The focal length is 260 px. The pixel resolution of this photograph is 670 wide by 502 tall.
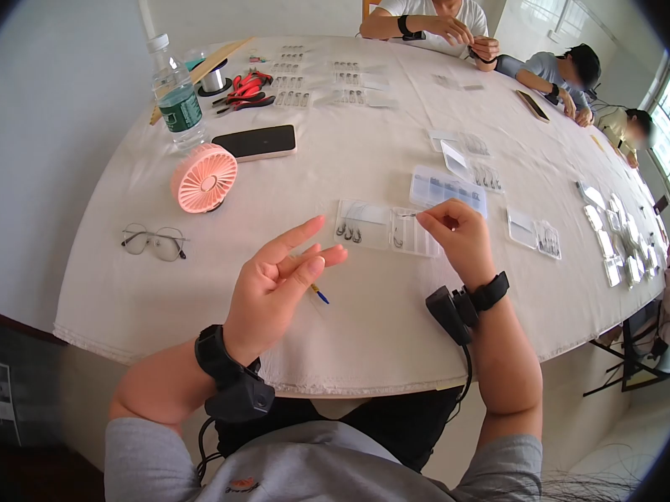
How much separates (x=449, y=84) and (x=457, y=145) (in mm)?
289

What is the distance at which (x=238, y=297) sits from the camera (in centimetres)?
19.9

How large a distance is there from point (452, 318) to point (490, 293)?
0.165 feet

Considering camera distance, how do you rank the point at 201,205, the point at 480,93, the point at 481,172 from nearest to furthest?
the point at 201,205 → the point at 481,172 → the point at 480,93

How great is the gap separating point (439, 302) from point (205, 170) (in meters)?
0.30

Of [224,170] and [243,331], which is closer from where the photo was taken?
[243,331]

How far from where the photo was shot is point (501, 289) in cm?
24.3

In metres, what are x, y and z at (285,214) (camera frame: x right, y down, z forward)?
(-0.067, -0.049, 0.341)

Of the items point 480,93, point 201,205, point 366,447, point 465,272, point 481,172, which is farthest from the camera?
point 480,93

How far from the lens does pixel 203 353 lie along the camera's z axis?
7.53 inches

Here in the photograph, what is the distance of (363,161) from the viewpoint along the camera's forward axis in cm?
39.3

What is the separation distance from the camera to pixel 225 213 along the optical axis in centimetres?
33.7

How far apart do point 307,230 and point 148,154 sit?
0.42 m

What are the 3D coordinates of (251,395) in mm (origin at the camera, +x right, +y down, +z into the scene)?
(-64, 113, 169)

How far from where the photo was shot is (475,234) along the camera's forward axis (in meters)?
0.25

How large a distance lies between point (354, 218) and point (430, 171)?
168 millimetres

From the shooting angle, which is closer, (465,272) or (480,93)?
(465,272)

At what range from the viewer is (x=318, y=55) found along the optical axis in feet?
1.82

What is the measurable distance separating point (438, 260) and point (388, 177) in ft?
0.49

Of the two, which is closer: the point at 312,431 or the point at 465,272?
the point at 465,272

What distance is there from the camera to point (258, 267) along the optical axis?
0.657 ft

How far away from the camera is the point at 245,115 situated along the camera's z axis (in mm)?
428

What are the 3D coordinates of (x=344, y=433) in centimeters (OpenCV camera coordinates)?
(2.0, 31.9, 36.6)
